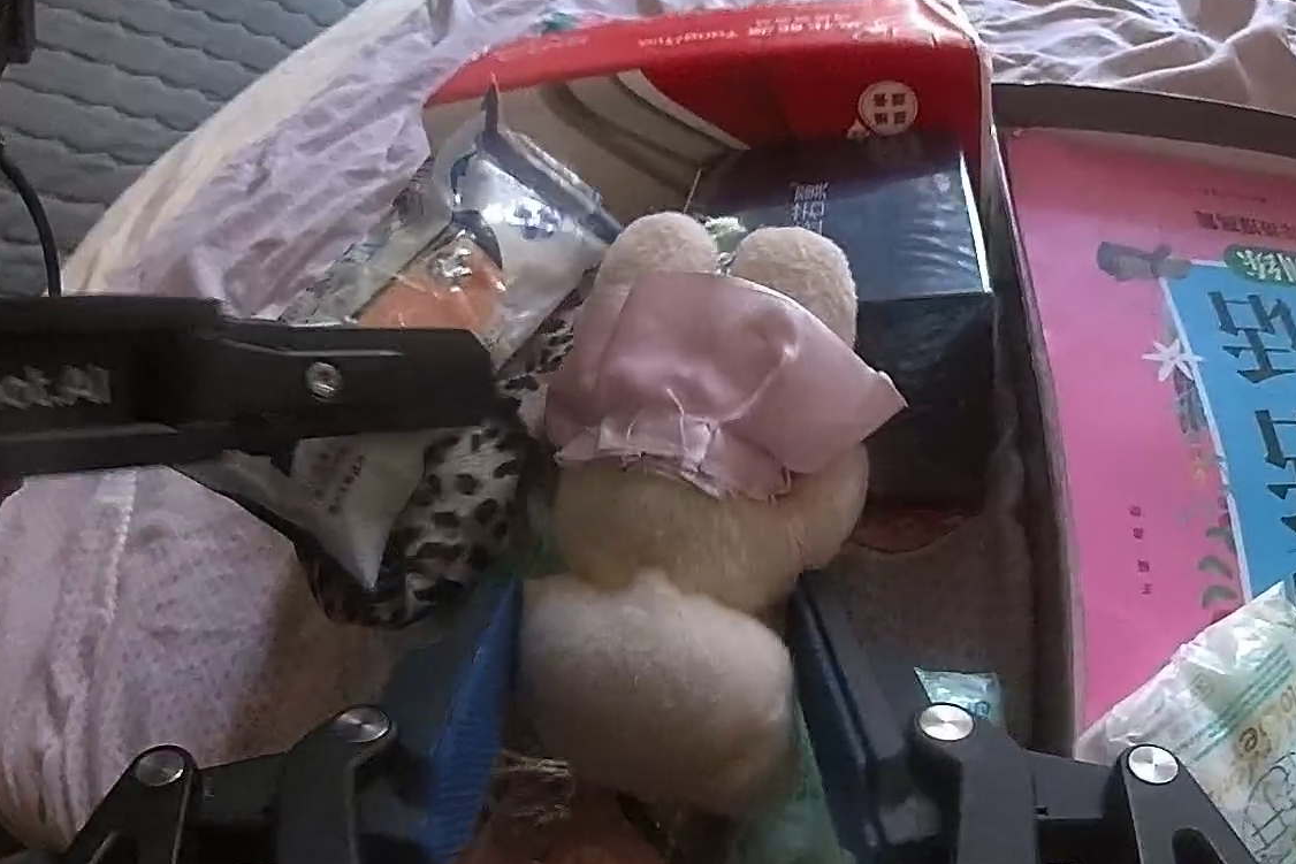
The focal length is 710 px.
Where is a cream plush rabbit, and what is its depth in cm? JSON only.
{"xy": [699, 422], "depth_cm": 11.0}
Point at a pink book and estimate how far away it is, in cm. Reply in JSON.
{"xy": [1113, 353], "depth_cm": 17.2}
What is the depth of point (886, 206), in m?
0.152
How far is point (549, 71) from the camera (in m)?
0.201
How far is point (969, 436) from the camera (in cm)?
15.2
